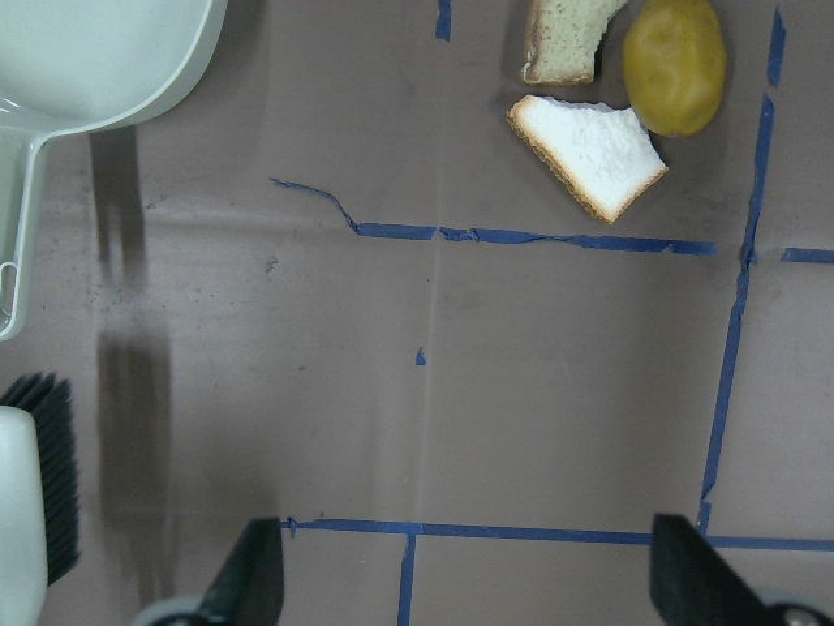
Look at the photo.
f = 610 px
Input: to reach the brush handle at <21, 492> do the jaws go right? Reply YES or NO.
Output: NO.
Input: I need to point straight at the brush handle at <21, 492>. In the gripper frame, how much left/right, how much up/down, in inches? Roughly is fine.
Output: left 8, down 2
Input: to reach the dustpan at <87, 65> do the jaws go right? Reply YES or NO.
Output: NO.
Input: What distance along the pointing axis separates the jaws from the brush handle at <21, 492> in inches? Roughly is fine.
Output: 5
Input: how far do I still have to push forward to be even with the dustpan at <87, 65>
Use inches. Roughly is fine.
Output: 11
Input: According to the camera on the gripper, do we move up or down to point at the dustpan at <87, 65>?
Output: up
